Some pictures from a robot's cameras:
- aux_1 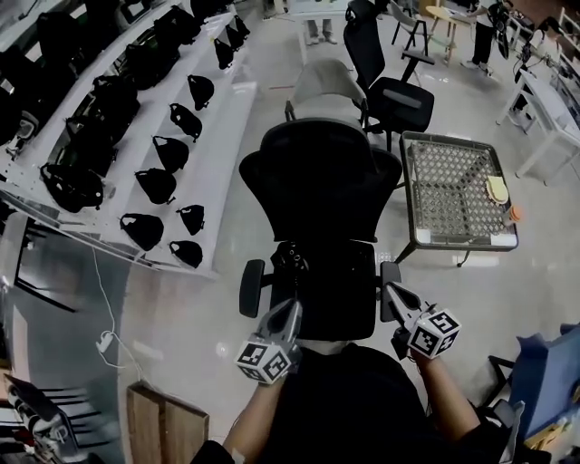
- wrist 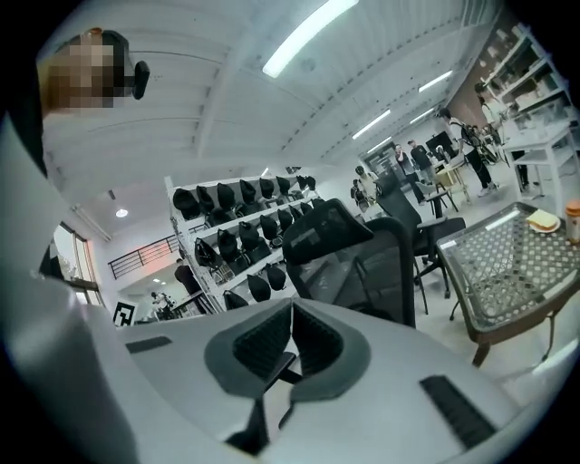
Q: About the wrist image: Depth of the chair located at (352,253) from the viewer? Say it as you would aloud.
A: forty-five centimetres
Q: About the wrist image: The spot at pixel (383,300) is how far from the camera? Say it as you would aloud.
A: thirty-eight centimetres
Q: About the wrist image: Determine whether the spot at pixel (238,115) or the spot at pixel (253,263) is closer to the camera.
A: the spot at pixel (253,263)
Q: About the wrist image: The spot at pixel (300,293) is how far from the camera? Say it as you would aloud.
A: sixty-five centimetres
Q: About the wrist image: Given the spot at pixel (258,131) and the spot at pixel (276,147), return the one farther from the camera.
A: the spot at pixel (276,147)
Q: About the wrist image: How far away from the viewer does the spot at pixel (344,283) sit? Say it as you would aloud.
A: forty-eight centimetres
